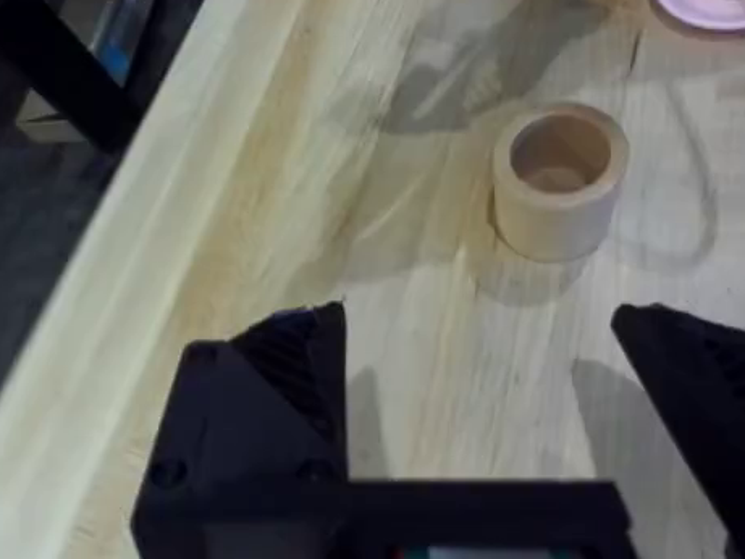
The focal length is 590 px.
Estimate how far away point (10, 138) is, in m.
1.784
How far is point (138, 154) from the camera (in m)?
0.413
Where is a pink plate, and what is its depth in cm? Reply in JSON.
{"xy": [719, 10], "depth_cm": 33.5}
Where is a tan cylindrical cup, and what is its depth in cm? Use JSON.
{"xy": [563, 147], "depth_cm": 29.3}
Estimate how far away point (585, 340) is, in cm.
28.6
